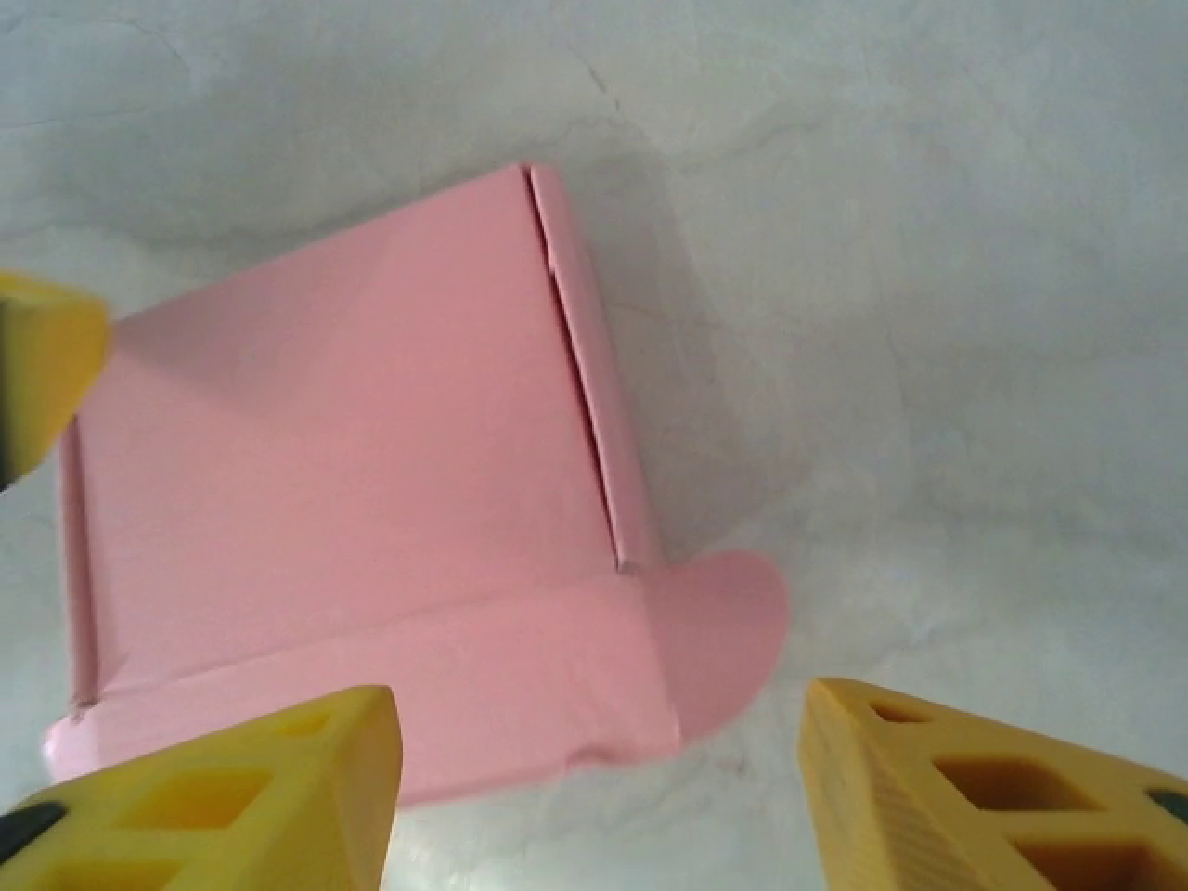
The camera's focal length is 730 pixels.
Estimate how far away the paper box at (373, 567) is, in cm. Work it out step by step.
True size ≈ 14.1 cm
Edge pixels: (254, 269), (463, 792)
Apparent size = √((463 − 254)² + (792 − 269)²) = 563 px
Depth = focal length × true size / apparent size = 730 × 14.1 / 563 = 18.3 cm
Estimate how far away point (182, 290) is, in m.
0.25
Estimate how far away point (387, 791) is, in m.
0.09
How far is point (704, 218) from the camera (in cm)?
20.8
